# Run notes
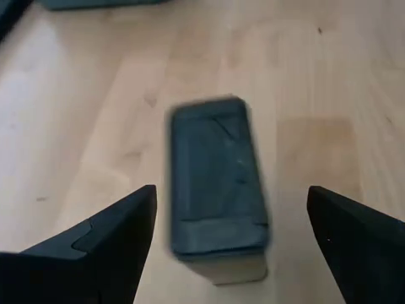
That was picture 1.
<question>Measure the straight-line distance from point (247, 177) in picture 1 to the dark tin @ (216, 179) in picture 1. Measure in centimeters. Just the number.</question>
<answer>1.0</answer>
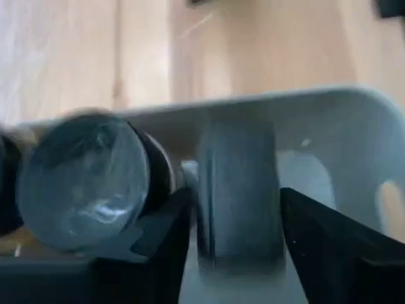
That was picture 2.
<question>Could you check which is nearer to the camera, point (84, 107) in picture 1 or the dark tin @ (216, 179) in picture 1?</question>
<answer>dark tin @ (216, 179) in picture 1</answer>
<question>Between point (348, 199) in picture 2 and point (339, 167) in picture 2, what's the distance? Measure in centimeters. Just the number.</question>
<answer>2.1</answer>
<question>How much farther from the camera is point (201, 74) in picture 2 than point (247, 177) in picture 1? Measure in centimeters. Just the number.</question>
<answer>13.2</answer>
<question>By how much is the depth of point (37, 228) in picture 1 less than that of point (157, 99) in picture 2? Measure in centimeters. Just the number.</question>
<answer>3.6</answer>
